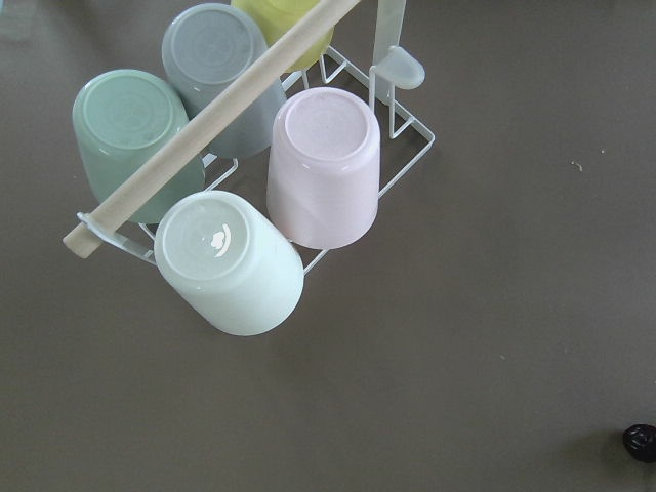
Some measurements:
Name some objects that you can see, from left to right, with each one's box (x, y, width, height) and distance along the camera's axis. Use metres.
1. green cup: [72, 70, 133, 153], 0.243 m
2. white cup: [155, 191, 148, 144], 0.229 m
3. gray cup: [162, 3, 124, 155], 0.253 m
4. pink cup: [266, 87, 114, 162], 0.250 m
5. black round object: [623, 424, 33, 39], 0.359 m

